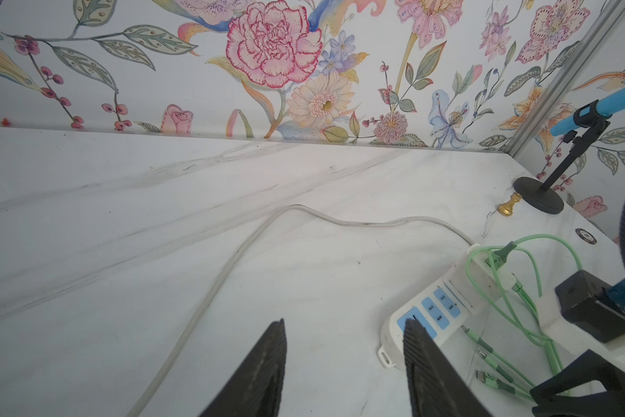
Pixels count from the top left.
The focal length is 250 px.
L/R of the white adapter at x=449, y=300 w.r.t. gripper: Right
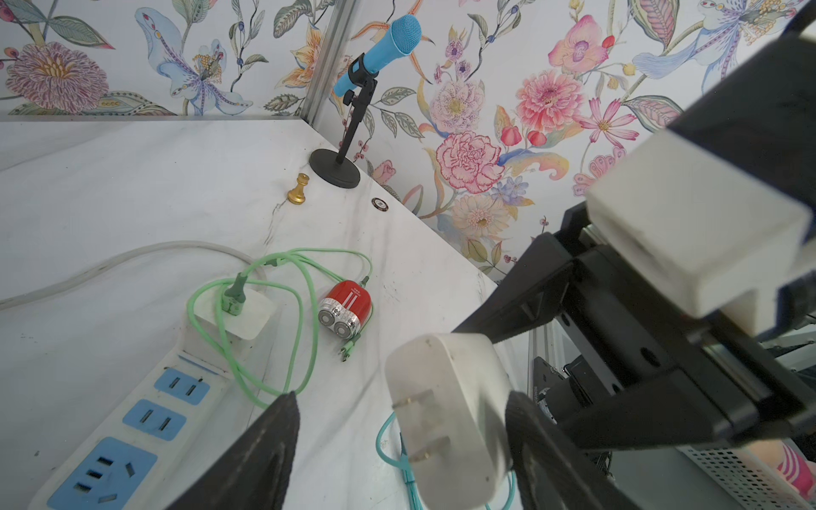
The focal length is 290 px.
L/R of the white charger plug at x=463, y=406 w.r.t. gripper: Right
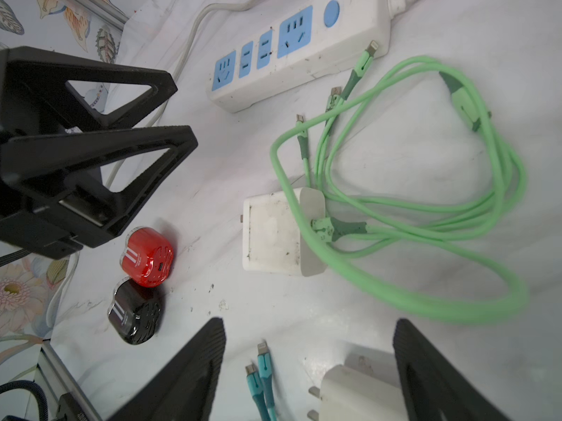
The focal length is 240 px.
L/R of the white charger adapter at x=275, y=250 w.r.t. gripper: Left
